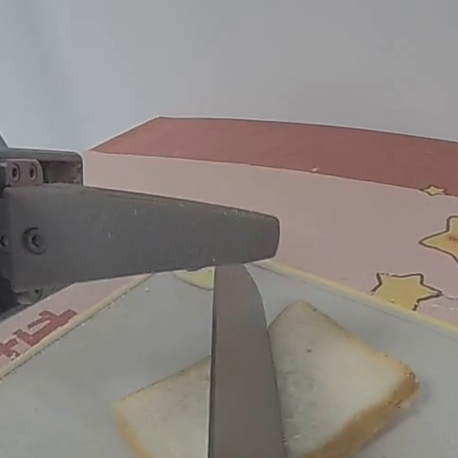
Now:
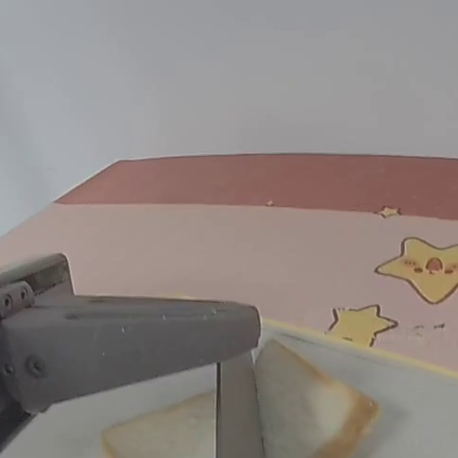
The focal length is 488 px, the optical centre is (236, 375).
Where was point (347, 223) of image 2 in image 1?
[393, 197]
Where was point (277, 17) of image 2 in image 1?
out of view
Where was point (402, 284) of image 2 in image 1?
[446, 258]
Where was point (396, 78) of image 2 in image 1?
[453, 64]
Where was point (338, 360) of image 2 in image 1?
[379, 320]
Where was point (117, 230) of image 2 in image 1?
[156, 182]
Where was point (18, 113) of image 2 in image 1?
[60, 61]
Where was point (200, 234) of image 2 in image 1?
[242, 192]
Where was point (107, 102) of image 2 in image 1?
[154, 57]
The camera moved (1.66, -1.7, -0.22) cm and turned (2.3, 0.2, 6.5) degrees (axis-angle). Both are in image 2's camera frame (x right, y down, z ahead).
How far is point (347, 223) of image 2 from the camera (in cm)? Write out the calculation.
Same point in image 1: (393, 197)
Lens distortion: too large to triangulate
Estimated depth ≈ 32.8 cm
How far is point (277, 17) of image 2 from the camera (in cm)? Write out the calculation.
Same point in image 1: out of view, so can't triangulate
Estimated depth ≈ 37.0 cm
